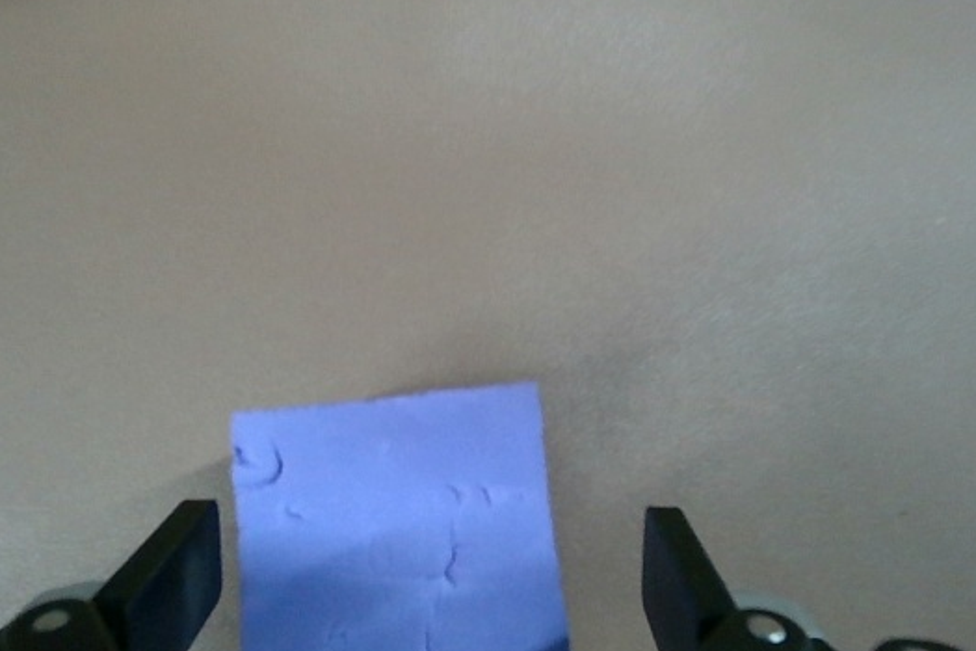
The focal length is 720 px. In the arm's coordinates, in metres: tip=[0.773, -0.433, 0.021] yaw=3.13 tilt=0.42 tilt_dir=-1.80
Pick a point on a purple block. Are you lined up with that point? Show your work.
Purple block: pixel (400, 564)
Going straight down, the gripper lands at: (432, 542)
Error right in the image ≈ -0.007 m
Error up in the image ≈ -0.002 m
Image right, in the arm's axes = (cos(yaw), sin(yaw)) = (cos(3.13), sin(3.13)) = (-1.000, 0.012)
Image up, in the arm's axes = (-sin(yaw), cos(yaw)) = (-0.012, -1.000)
Move = error right × image right + error up × image up = -0.007 × (-1.000, 0.012) + (-0.002) × (-0.012, -1.000) = (0.007, 0.002) m
New position = tip + move = (0.773, -0.433) + (0.007, 0.002) = (0.780, -0.431) m
Distance to move = √(0.007² + 0.002²) = 0.007 m
Lined up (within 0.02 m)? 0.007 < 0.02, so yes
